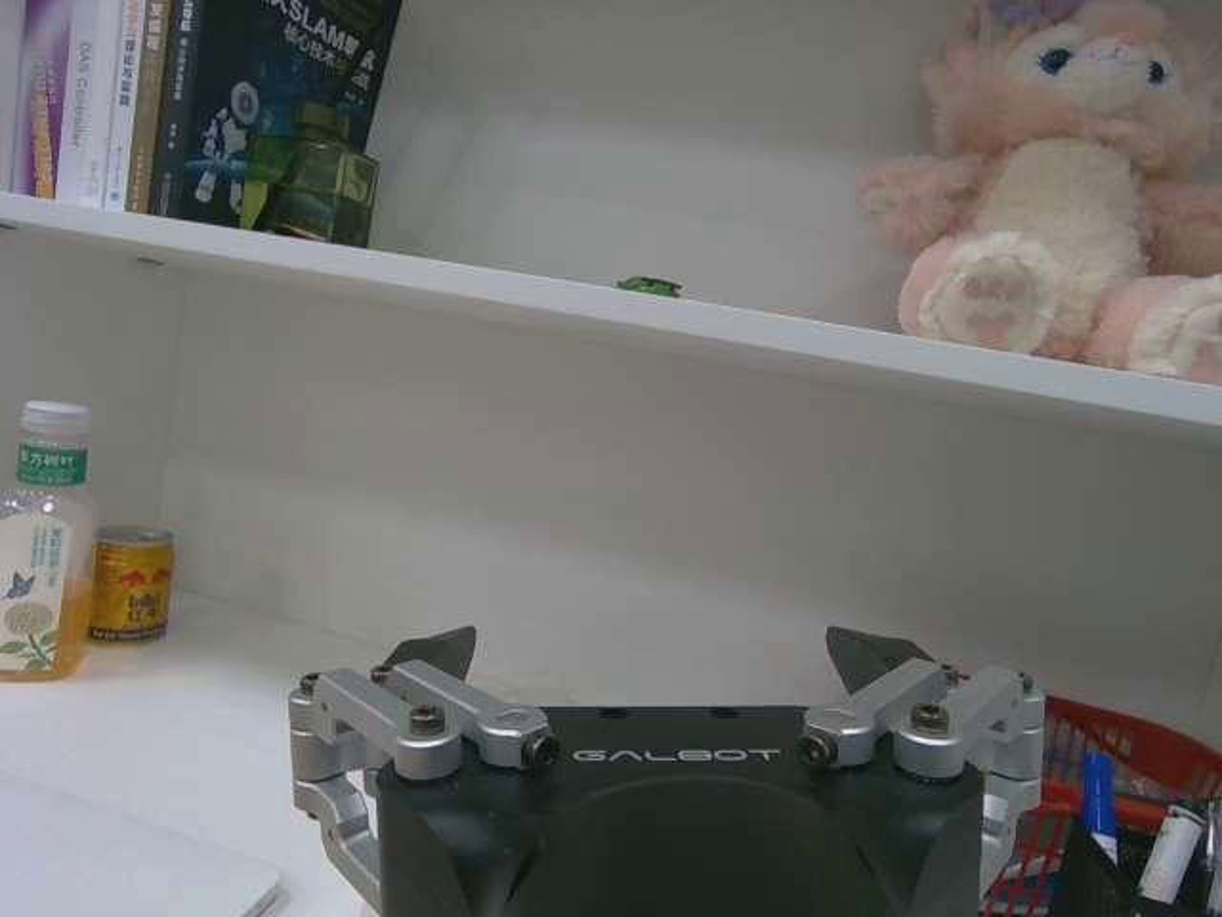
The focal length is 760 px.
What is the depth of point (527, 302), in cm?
42.6
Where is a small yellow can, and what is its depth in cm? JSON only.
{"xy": [130, 583], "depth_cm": 62.1}
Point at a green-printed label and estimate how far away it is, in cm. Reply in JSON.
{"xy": [39, 547], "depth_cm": 53.5}
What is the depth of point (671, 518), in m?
0.659
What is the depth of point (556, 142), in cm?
65.7
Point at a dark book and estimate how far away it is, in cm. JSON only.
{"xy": [268, 94], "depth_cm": 58.6}
